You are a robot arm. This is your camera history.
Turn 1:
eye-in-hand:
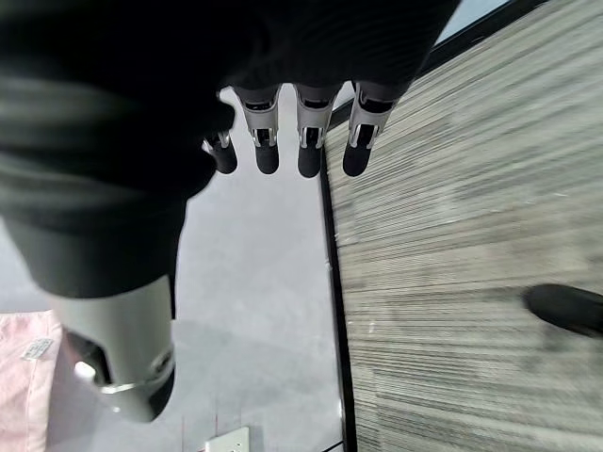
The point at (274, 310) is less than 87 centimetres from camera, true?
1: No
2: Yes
2: Yes
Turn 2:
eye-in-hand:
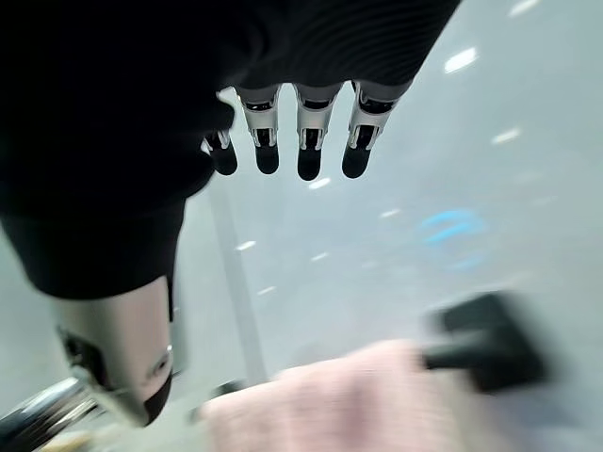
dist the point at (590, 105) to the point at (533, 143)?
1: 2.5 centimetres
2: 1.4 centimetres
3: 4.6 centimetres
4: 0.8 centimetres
3: 4.6 centimetres
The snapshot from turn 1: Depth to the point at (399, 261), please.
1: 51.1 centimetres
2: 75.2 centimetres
2: 75.2 centimetres
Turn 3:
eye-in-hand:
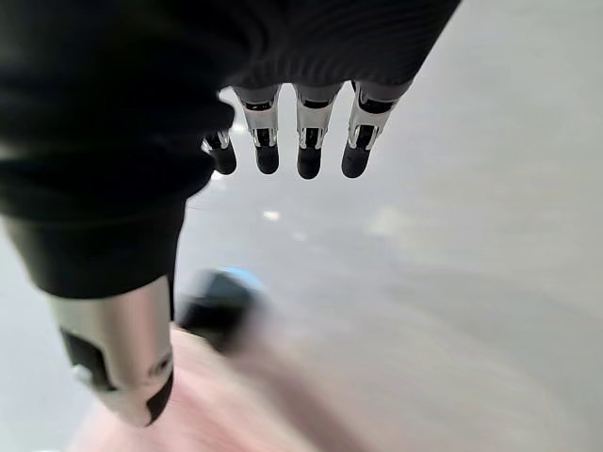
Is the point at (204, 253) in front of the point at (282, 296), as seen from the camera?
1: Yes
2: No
2: No
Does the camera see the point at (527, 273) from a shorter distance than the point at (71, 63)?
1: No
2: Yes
1: No
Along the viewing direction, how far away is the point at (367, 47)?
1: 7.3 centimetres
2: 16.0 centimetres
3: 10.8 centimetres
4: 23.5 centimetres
1: 7.3 centimetres
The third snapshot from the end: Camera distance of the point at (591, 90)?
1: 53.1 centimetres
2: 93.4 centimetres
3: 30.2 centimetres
1: 53.1 centimetres
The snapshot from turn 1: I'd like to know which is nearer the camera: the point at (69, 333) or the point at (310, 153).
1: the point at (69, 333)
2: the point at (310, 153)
1: the point at (69, 333)
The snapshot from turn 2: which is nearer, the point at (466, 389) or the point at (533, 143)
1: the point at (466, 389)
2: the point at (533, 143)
1: the point at (466, 389)
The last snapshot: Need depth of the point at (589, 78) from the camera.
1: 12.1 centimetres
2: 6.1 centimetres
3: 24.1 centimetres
3: 24.1 centimetres
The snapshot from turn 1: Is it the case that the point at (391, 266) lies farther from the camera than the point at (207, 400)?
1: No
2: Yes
2: Yes
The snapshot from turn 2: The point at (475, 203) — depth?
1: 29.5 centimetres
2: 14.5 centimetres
1: 29.5 centimetres
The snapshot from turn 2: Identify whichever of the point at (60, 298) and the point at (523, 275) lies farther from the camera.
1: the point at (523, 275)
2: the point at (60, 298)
1: the point at (523, 275)
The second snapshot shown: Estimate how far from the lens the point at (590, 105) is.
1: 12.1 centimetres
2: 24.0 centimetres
2: 24.0 centimetres
